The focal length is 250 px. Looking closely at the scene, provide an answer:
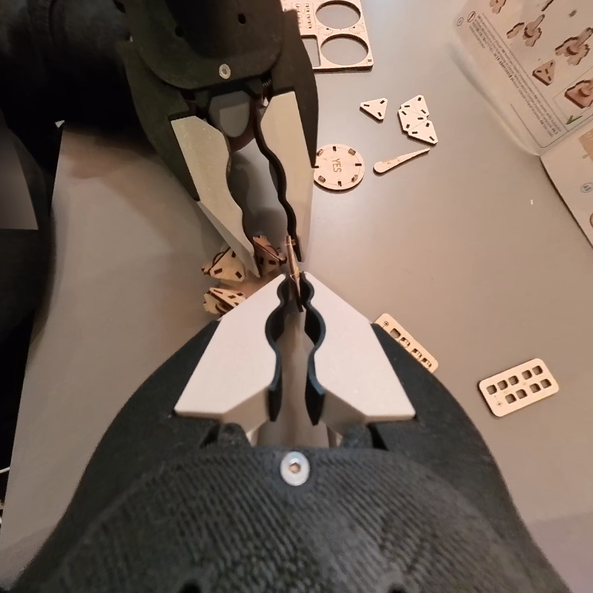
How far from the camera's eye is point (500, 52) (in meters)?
0.247

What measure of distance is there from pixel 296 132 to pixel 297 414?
184 mm

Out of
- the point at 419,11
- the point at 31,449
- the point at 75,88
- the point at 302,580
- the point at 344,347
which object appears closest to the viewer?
the point at 302,580

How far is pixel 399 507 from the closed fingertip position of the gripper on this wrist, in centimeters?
12.1

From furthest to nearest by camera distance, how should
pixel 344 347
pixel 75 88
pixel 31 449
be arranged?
pixel 75 88, pixel 31 449, pixel 344 347

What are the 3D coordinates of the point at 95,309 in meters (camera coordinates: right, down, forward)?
(-0.159, 0.010, 0.197)

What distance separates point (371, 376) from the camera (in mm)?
74

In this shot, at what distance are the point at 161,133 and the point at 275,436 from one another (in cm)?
19.6

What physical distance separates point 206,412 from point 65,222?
25.6 cm

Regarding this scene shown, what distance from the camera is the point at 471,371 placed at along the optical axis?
0.186 m

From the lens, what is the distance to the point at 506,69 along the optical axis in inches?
9.67

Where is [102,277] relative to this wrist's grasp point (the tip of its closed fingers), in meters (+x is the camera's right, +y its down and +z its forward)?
(-0.159, -0.001, 0.052)

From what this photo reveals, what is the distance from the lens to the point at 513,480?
16.6 centimetres

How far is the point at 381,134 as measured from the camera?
25.0 cm

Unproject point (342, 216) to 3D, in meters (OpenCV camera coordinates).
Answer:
(0.041, -0.072, 0.223)

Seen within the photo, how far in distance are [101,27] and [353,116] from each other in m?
0.217

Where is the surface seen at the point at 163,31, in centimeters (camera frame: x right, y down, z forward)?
(-6.2, -12.3, 11.5)

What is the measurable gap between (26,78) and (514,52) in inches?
17.33

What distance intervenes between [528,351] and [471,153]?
0.190 metres

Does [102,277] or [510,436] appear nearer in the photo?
[510,436]

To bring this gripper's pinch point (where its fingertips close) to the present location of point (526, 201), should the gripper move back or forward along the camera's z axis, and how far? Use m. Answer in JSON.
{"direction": "forward", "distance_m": 0.075}

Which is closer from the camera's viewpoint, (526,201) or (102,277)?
(102,277)

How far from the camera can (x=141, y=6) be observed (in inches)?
4.35

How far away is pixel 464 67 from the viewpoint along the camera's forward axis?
276mm

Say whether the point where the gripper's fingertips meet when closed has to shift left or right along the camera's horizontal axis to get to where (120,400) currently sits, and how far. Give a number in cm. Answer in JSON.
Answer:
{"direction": "left", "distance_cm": 12.6}

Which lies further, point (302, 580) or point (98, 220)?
point (98, 220)

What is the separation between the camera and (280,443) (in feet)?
0.562
